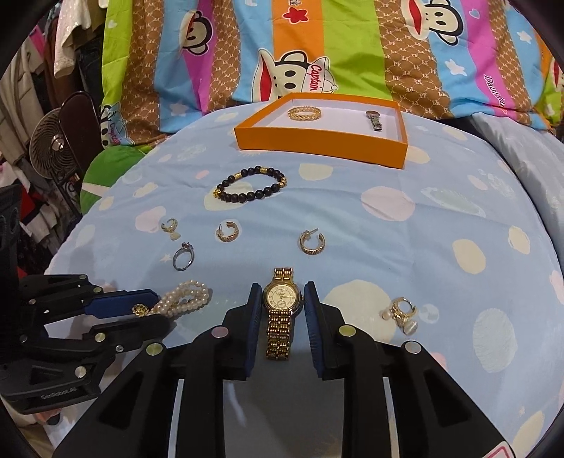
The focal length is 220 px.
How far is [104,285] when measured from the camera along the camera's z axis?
159 millimetres

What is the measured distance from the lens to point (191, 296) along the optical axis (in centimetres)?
13.8

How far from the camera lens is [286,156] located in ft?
0.792

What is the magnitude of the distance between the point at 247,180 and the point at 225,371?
0.194 metres

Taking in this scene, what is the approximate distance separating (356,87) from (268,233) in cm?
47.2

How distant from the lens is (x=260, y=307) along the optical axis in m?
0.113

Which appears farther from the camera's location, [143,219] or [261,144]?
[261,144]

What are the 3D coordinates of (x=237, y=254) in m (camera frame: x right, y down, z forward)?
(-0.034, 0.013, 0.161)

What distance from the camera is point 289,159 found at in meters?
0.237

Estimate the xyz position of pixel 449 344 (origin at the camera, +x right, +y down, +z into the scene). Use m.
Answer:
(0.099, 0.064, 0.090)

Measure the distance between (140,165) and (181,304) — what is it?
1.065 ft

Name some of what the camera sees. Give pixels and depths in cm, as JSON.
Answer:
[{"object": "striped cartoon quilt", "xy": [300, 53], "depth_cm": 40.7}, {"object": "gold watch", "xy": [282, 299], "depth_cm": 11.8}]

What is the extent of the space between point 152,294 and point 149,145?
608mm

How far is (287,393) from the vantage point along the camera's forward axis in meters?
0.094

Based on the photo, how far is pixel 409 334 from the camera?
10.2 centimetres

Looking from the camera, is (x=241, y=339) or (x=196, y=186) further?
(x=196, y=186)

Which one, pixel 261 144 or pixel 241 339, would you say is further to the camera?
pixel 261 144

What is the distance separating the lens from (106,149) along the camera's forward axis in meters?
0.449
